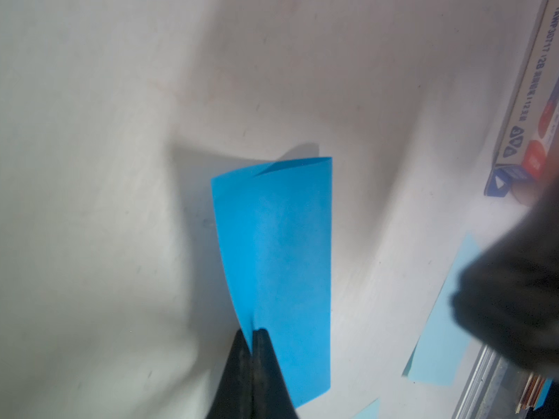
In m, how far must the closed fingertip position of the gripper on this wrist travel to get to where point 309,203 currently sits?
0.056

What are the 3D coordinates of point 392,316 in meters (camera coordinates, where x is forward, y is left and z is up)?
(0.164, -0.072, -0.065)

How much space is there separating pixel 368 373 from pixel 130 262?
16.6 cm

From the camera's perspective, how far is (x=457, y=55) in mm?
140

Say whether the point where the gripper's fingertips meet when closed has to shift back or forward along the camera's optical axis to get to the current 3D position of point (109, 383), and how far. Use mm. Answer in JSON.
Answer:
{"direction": "back", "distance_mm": 25}

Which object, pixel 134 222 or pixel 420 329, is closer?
pixel 134 222

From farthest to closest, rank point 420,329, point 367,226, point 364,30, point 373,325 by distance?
point 420,329
point 373,325
point 367,226
point 364,30

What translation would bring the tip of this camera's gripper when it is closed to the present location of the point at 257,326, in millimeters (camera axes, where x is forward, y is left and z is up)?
(4, -1, 3)

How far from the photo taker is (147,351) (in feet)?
0.245

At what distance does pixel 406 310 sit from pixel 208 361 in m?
0.142

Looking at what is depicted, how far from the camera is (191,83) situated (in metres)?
0.063

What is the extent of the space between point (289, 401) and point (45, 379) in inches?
2.67

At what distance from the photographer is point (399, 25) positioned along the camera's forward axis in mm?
107

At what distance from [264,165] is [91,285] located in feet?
0.204

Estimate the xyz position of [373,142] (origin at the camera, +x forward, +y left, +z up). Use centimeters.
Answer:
(11.4, -4.3, 2.9)

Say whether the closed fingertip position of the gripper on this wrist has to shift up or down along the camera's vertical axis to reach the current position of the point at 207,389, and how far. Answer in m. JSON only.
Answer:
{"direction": "down", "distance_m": 0.019}

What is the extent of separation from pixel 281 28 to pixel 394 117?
0.071 metres

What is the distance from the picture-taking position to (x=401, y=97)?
11.9 cm

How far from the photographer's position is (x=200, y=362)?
0.289 ft

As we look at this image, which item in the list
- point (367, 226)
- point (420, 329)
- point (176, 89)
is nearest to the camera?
point (176, 89)

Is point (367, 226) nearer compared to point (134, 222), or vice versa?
point (134, 222)

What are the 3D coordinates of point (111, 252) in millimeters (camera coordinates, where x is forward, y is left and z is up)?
(61, 47, -11)

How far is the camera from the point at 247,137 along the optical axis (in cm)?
7.7

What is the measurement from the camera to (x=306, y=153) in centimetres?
9.2

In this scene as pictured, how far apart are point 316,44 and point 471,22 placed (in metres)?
0.115

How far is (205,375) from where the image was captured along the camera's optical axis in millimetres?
91

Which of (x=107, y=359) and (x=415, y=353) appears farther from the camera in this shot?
(x=415, y=353)
